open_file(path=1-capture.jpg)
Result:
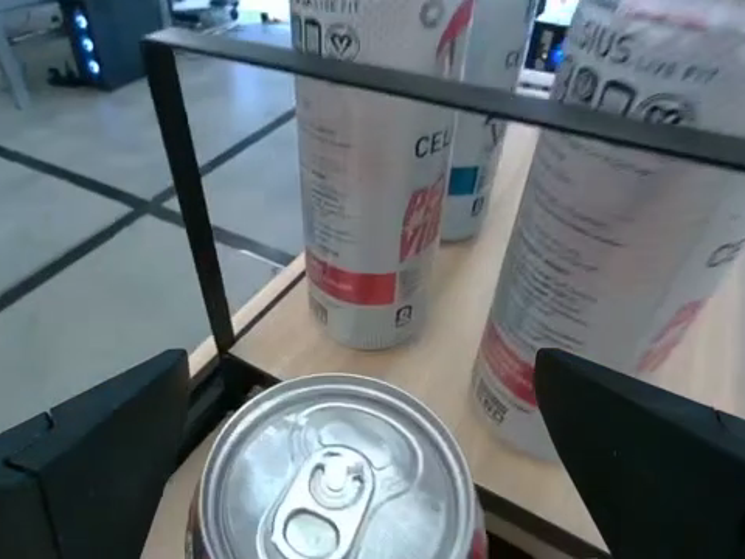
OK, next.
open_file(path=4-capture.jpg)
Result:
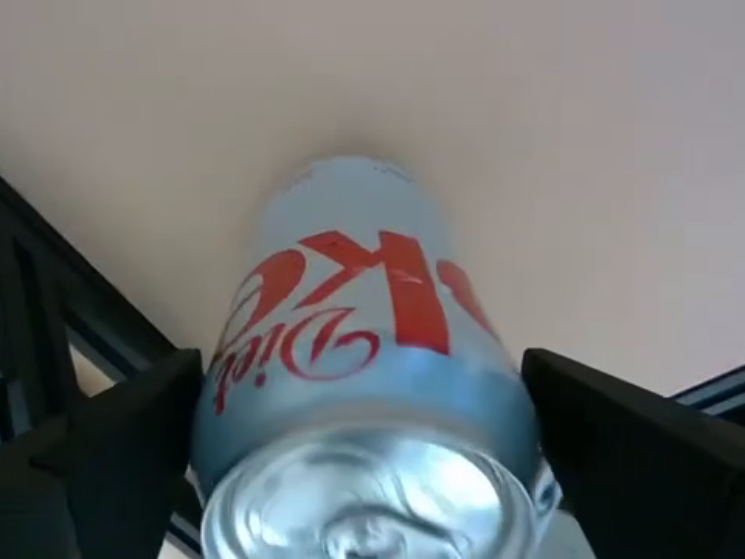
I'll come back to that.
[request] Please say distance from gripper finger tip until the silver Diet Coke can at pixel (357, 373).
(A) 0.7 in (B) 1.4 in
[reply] B
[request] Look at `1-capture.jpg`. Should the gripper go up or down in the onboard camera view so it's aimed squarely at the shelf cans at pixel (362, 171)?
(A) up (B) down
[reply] A
